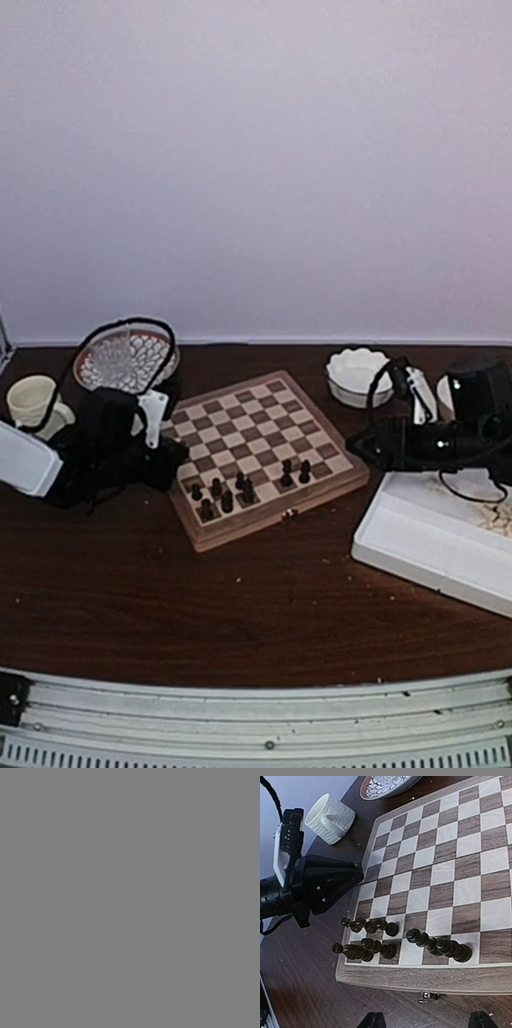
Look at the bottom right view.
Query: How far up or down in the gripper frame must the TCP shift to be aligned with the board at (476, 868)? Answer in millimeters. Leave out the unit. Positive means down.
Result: -13
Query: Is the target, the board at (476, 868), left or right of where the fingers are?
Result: right
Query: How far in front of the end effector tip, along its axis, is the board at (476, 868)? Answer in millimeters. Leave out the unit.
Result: 176
